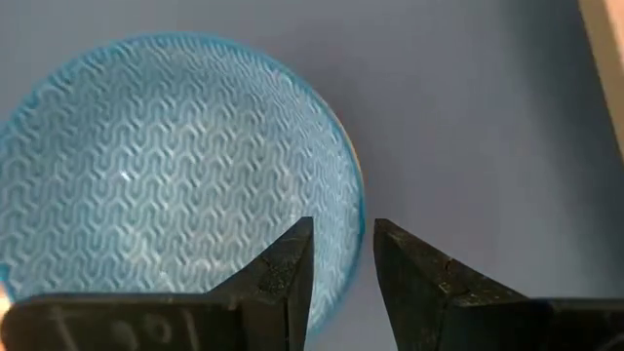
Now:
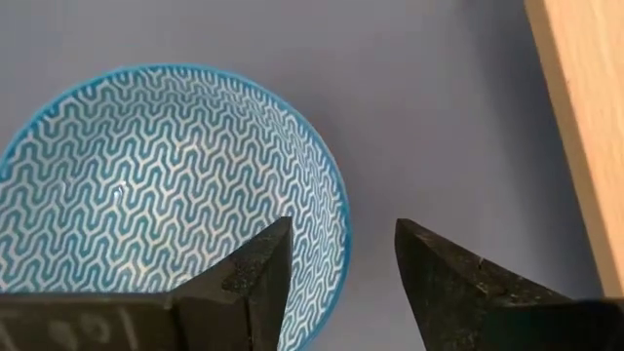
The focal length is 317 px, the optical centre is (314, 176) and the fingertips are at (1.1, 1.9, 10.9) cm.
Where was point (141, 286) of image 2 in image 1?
[158, 274]
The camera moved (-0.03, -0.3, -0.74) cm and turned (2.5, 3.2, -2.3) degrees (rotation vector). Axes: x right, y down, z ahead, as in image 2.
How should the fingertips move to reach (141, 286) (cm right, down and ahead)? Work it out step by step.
Same point in image 1: (158, 274)
Lens distortion: small
Without the rotation = (158, 274) rotated by (-2.5, -3.2, 2.3) degrees = (129, 286)
Shift in x = 129 - 141 = -12 px
Pixels from centre = 129 - 314 = -185 px
Depth = (focal length * move right - pixels from centre * move ahead) / shift = (317 * (-0.03) - (-185) * (-0.74)) / (-12) = (-9.51 - 136.9) / (-12) = -146.41 / (-12) = 12.2 cm
Right of the camera = (x - centre x) * depth / focal length = (141 - 314) * 12.2 / 317 = -6.7 cm
Down from the camera = (y - centre y) * depth / focal length = (286 - 176) * 12.2 / 317 = 4.2 cm
Offset = (right, down, depth) - fingertips = (-6.7, 4.2, 12.2) - (1.1, 1.9, 10.9) = (-7.8, 2.3, 1.3) cm
Between the fingers? no
